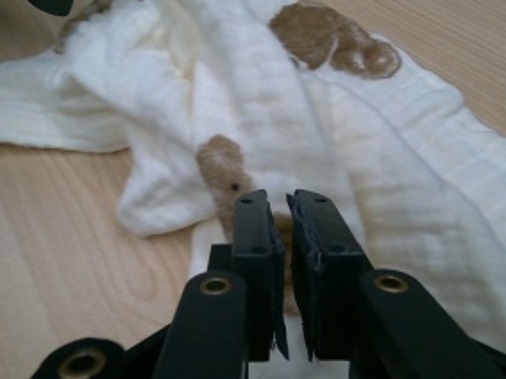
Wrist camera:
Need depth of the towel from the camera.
approximately 5.2 inches
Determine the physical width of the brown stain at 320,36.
approximately 0.9 inches
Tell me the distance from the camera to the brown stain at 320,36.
approximately 6.7 inches
